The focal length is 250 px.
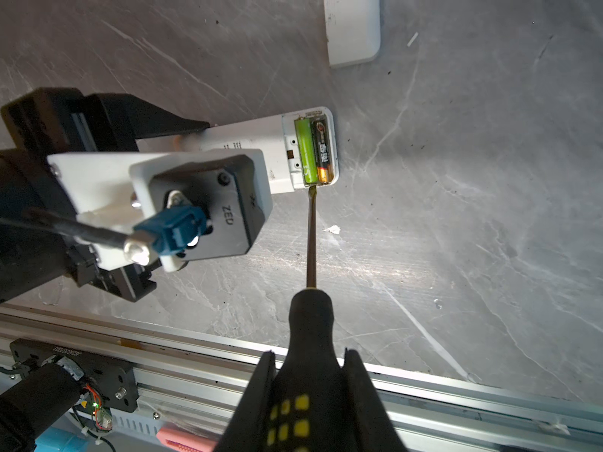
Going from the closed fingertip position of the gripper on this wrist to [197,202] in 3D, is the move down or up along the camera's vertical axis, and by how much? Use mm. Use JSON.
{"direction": "up", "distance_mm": 56}

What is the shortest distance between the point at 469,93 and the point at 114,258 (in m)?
0.226

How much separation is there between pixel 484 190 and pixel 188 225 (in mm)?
192

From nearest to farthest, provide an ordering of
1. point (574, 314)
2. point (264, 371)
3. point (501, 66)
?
point (264, 371) < point (501, 66) < point (574, 314)

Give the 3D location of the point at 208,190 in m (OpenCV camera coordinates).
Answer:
(-0.031, -0.011, 0.085)

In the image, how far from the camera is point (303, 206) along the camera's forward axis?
213mm

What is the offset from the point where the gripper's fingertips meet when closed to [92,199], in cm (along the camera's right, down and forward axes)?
(-9.4, -5.9, 1.9)

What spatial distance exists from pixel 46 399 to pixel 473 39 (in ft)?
1.745

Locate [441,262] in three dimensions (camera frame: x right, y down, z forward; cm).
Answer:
(11.0, 2.7, 19.7)

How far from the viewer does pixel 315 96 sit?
187 mm

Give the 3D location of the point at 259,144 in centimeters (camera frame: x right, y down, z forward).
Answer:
(-3.1, -5.7, 18.7)

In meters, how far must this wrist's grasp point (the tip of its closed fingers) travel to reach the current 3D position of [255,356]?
0.205

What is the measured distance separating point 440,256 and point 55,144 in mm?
241

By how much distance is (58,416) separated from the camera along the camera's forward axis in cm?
32.4

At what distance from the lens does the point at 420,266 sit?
0.202 meters

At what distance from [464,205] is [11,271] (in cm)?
25.2

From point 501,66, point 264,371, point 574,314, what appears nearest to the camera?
point 264,371

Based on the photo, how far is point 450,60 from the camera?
160 millimetres

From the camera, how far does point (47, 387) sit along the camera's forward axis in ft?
1.047

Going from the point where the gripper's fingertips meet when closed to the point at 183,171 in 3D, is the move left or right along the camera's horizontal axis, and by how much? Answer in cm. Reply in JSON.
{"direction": "left", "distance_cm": 4.1}

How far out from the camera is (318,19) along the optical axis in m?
0.172

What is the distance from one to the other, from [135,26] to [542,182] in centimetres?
32.5

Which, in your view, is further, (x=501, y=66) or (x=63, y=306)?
(x=63, y=306)

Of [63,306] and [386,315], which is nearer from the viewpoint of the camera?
[386,315]

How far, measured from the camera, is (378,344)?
231 mm

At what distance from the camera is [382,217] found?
0.199 meters
